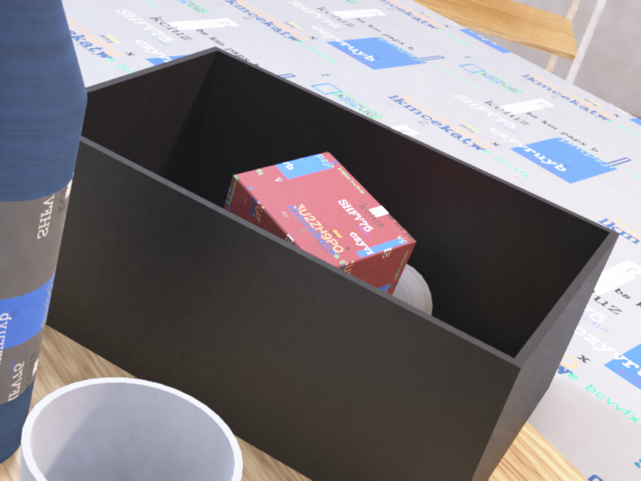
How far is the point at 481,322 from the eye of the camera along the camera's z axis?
0.735 meters

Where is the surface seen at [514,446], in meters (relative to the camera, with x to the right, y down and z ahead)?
(0.116, 0.124, 0.665)

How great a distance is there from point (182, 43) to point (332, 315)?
0.617m

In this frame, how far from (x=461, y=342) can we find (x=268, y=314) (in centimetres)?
10.4

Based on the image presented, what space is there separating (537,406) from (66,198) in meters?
0.358

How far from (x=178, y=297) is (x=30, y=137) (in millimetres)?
168

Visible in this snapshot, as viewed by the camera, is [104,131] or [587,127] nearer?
[104,131]

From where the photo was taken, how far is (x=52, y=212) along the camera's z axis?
477mm

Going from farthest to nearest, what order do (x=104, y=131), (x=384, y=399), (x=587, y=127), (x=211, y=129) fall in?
(x=587, y=127)
(x=211, y=129)
(x=104, y=131)
(x=384, y=399)

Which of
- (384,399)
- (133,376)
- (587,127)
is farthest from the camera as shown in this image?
(587,127)

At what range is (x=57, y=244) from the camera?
49.6 centimetres

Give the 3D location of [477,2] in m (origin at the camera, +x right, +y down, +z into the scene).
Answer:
(0.356, -0.538, 2.510)

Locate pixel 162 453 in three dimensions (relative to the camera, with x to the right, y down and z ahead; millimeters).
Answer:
(-65, 87, 455)

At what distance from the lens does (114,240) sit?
59.9 centimetres

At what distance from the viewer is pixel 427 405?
1.773 feet

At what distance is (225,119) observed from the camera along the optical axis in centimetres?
77.6

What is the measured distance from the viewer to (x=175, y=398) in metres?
0.445

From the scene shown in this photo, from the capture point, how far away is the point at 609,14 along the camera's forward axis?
3.829m

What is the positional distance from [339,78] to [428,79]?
123 mm

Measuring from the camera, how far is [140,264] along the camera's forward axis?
0.596m

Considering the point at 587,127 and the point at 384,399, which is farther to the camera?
the point at 587,127

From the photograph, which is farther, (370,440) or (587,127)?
(587,127)

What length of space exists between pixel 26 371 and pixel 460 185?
0.312m
